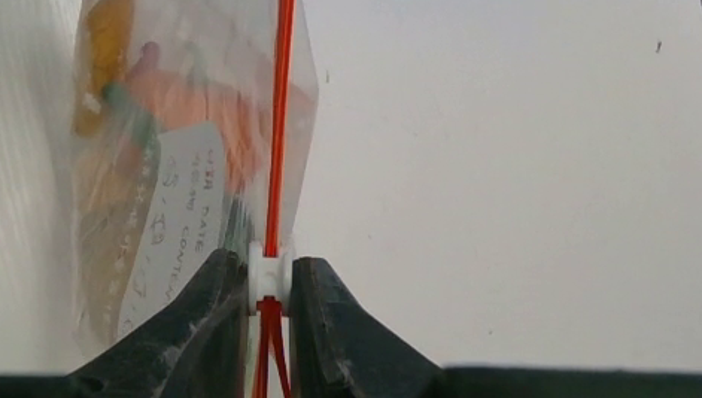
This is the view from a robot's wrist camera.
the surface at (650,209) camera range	0.553 m
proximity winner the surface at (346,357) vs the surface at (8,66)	the surface at (346,357)
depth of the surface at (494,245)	0.474 m
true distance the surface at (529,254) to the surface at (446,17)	0.183 m
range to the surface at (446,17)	0.472 m
